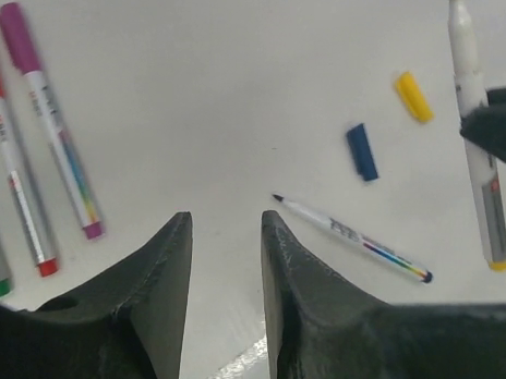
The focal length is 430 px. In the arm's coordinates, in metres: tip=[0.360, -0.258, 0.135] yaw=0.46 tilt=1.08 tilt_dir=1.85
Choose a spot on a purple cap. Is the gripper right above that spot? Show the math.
Purple cap: pixel (10, 17)
Spot straight below the gripper: (173, 230)
Gap right in the picture ≈ -0.098 m
Gap up in the picture ≈ 0.117 m
Picture right, in the arm's axes = (cos(yaw), sin(yaw)) = (cos(0.46), sin(0.46)) = (0.896, 0.444)
Picture up, in the arm's axes = (-sin(yaw), cos(yaw)) = (-0.444, 0.896)
Move = gap right * picture right + gap up * picture up = -0.098 * (0.896, 0.444) + 0.117 * (-0.444, 0.896) = (-0.140, 0.061) m
New position = tip + move = (0.360, -0.258) + (-0.140, 0.061) = (0.220, -0.197) m
Length of the move = sqrt((-0.140)^2 + 0.061^2) = 0.153 m
Lined up (within 0.02 m)? 0.153 >= 0.02, so no
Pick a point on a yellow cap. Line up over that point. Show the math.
Yellow cap: pixel (405, 85)
Spot straight below the gripper: (173, 230)
Gap right in the picture ≈ 0.174 m
Gap up in the picture ≈ 0.112 m
Picture right, in the arm's axes = (cos(yaw), sin(yaw)) = (cos(0.46), sin(0.46)) = (0.896, 0.444)
Picture up, in the arm's axes = (-sin(yaw), cos(yaw)) = (-0.444, 0.896)
Move = gap right * picture right + gap up * picture up = 0.174 * (0.896, 0.444) + 0.112 * (-0.444, 0.896) = (0.106, 0.178) m
New position = tip + move = (0.360, -0.258) + (0.106, 0.178) = (0.466, -0.080) m
Length of the move = sqrt(0.106^2 + 0.178^2) = 0.207 m
Lined up before the move (within 0.02 m)? 0.207 >= 0.02, so no
